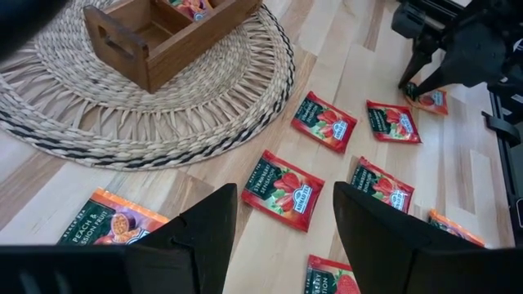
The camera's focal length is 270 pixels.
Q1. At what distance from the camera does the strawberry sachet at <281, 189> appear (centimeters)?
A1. 27.9

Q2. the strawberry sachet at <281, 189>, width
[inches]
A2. 2.9

